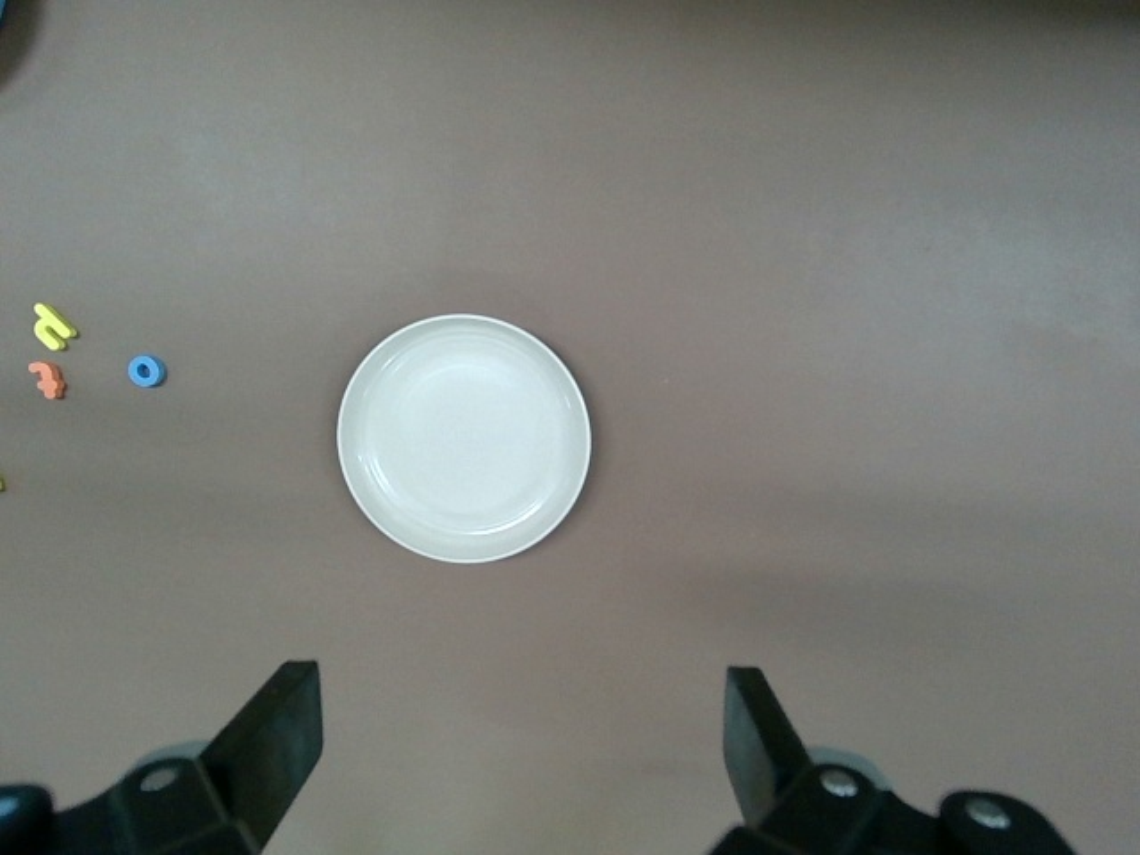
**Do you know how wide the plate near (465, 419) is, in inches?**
I'd estimate 7.8 inches.

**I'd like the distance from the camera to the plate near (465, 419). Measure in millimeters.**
The camera is 554 millimeters from the plate near (465, 419).

